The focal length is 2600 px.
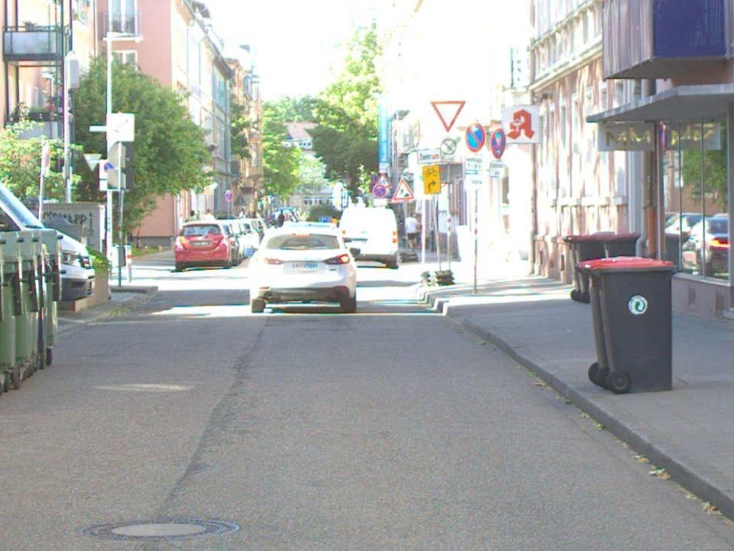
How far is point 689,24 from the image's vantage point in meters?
30.6

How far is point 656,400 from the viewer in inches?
793

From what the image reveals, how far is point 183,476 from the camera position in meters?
15.2

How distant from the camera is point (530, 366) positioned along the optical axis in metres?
26.3

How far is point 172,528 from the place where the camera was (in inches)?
503

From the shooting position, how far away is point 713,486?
14.7 metres

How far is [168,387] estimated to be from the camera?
2330cm

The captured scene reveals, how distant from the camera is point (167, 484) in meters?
14.7

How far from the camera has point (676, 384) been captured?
2085 cm
